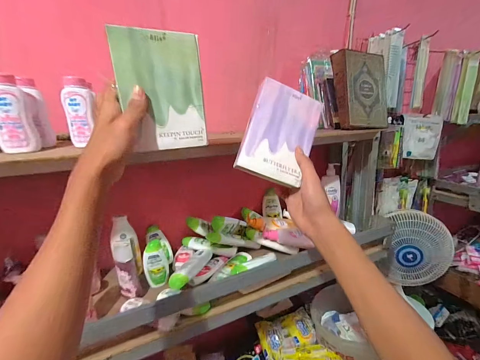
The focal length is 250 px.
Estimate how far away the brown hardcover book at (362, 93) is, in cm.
72.5
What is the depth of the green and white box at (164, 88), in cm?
33.4
